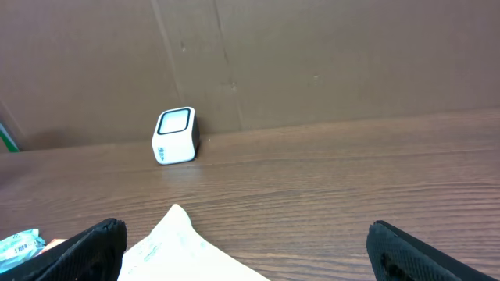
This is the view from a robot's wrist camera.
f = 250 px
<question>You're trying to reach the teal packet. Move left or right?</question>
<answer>left</answer>
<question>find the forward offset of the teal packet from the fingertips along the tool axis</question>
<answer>19.0 centimetres</answer>
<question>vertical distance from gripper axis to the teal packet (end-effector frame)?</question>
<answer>down by 21.8 centimetres</answer>
